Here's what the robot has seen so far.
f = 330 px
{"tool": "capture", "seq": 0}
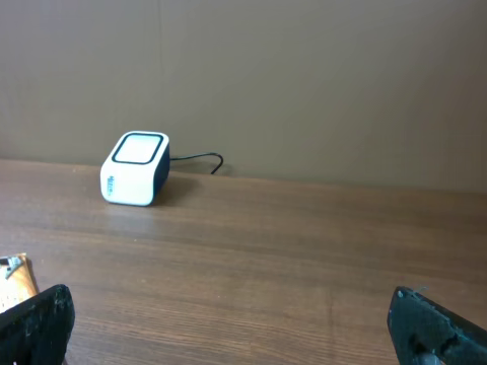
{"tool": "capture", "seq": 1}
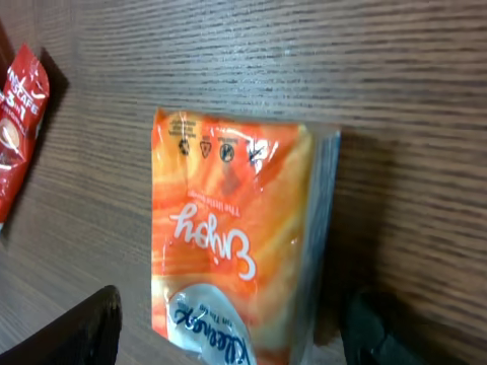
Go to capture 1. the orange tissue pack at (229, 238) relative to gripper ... 0 mm left, then 28 mm up, then 9 mm back
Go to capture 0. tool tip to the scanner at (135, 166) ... 450 mm
